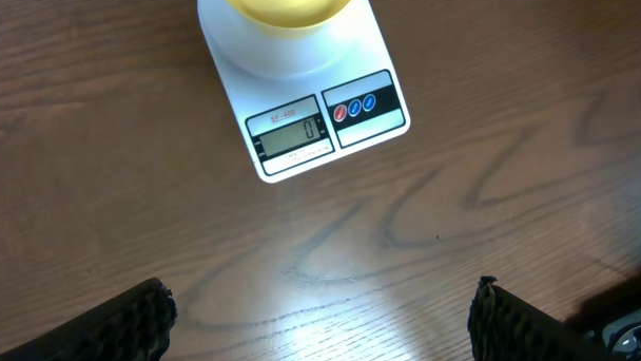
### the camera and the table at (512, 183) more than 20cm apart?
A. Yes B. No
A

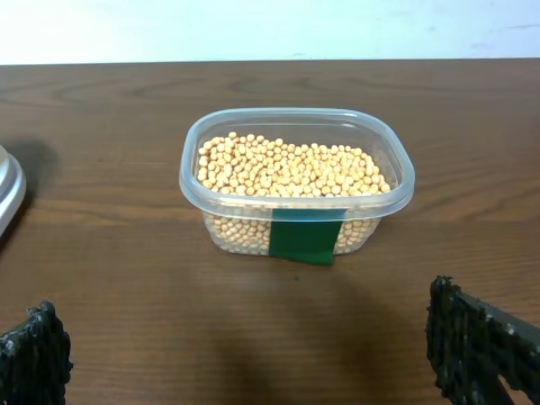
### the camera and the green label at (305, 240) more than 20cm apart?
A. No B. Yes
B

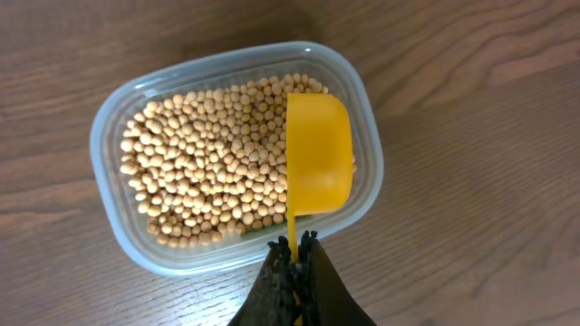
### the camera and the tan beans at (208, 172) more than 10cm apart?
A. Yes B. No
A

